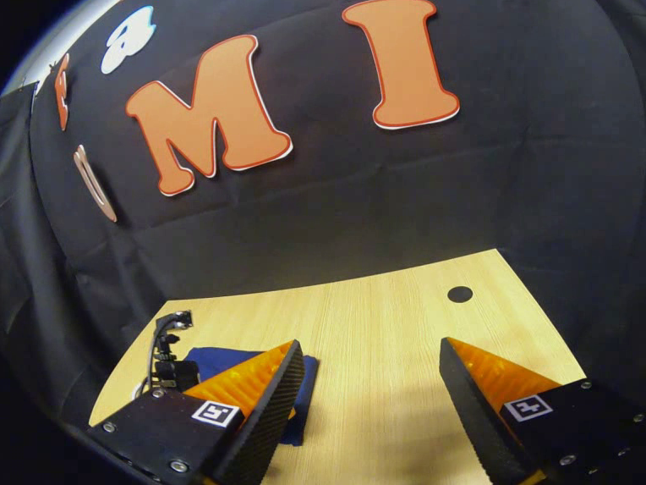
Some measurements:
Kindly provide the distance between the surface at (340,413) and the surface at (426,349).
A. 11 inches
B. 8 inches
B.
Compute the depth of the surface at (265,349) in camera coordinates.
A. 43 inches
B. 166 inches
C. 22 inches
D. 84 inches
C.
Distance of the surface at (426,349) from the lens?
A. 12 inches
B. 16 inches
B.
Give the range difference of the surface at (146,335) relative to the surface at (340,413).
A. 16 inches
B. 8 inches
A.
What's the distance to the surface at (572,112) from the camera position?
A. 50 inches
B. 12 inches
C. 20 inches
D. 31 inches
B.
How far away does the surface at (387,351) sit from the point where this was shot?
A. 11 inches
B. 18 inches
B.
